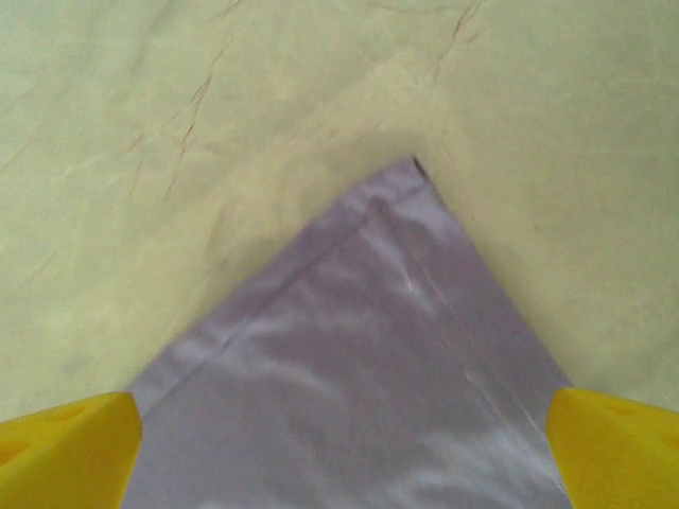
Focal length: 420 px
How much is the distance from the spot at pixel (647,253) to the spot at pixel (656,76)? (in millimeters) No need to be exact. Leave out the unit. 47
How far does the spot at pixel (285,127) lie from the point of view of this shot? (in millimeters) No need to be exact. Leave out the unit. 118
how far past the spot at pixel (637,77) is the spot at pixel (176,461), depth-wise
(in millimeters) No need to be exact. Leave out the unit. 35
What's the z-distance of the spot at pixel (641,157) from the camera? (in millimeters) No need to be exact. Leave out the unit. 112
